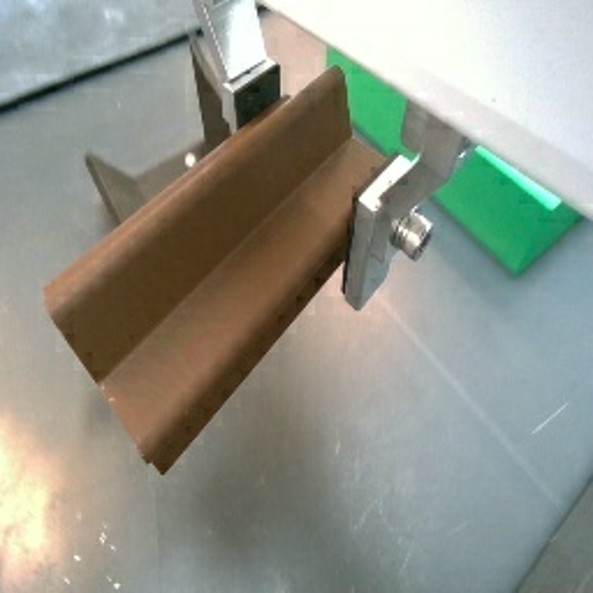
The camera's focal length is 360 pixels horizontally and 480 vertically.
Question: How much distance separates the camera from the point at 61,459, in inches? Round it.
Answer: The point at 61,459 has a depth from the camera of 8 inches.

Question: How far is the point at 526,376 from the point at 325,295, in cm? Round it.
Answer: The point at 325,295 lies at a distance from the point at 526,376 of about 13 centimeters.

